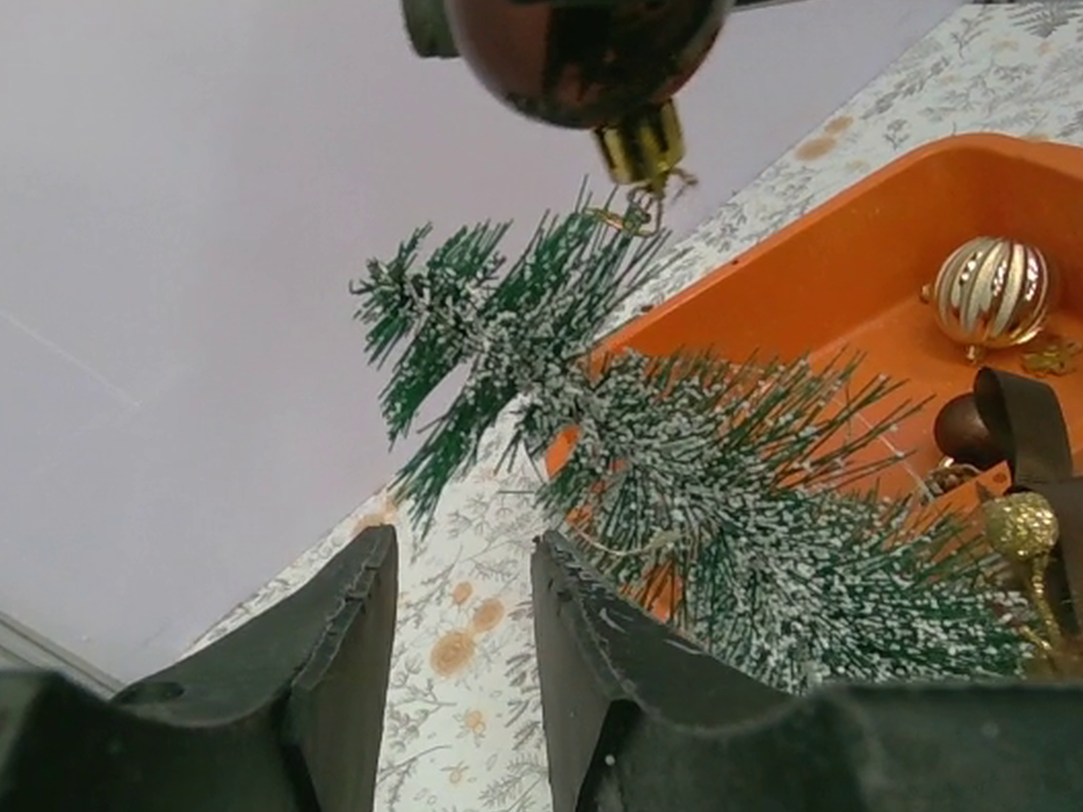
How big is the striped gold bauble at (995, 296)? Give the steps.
Physical size: about 7.4 cm
Edges: (967, 243), (1020, 342)
Size in pixels = sqrt((1020 - 967)^2 + (342 - 243)^2) = 112 px
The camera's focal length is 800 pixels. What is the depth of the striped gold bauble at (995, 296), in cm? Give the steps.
Distance = focal length * physical size / size in pixels = 800 * 7.4 / 112 = 52.9 cm
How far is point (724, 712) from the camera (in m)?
0.069
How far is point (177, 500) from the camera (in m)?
0.743
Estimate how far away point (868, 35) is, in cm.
84.6
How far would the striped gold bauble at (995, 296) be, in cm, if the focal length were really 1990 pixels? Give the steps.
Distance = focal length * physical size / size in pixels = 1990 * 7.4 / 112 = 131.5 cm
